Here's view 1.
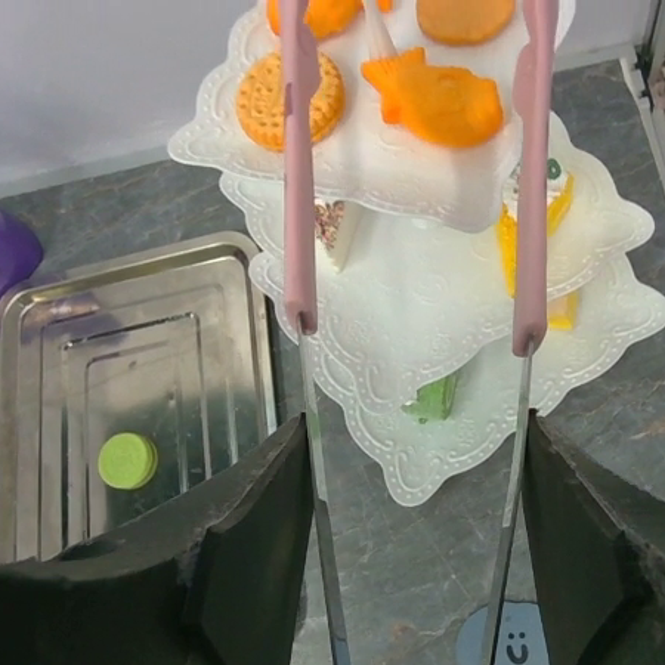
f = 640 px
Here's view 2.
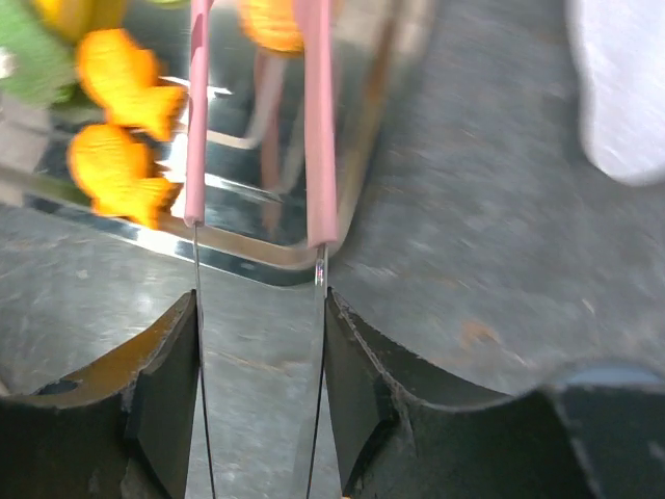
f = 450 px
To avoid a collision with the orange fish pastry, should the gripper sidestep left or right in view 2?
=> right
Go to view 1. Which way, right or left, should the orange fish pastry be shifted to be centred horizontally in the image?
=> left
